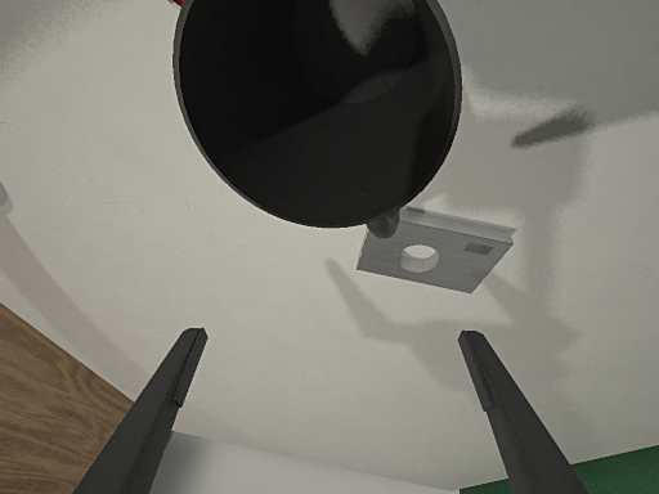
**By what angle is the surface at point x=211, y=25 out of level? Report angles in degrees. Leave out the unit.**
89

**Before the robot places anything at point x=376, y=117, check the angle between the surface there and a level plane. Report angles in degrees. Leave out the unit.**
84

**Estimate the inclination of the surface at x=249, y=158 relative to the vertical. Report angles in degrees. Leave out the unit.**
1

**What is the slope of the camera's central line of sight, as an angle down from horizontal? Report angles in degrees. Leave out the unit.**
43

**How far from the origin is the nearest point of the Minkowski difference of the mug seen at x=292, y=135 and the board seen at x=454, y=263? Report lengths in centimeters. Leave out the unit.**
4.6

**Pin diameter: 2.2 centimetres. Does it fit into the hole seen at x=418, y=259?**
yes

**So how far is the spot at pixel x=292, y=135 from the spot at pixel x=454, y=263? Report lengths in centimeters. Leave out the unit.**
16.4

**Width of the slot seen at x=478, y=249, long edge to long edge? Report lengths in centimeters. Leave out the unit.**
0.9

